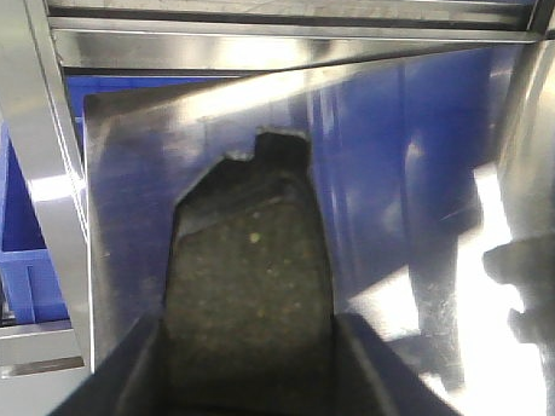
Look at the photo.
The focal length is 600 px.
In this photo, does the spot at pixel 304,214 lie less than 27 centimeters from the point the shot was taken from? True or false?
True.
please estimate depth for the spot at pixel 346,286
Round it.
Roughly 42 centimeters.
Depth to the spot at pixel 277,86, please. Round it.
Roughly 62 centimeters.
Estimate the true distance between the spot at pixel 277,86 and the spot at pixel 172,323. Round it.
Roughly 54 centimeters.
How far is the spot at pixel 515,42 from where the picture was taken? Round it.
Roughly 72 centimeters.
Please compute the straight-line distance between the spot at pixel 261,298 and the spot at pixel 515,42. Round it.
Roughly 71 centimeters.
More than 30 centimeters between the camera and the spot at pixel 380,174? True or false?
True.
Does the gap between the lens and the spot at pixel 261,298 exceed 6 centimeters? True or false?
True.
